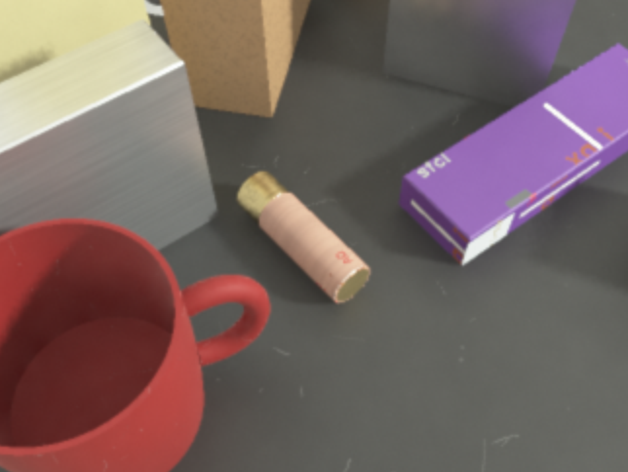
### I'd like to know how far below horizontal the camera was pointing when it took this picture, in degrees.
55°

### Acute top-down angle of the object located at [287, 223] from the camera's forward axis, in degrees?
39°

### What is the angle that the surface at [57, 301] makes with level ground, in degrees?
86°

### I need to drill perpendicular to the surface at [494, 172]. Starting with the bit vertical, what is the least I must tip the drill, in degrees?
0°

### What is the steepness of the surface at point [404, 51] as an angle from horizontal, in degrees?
90°

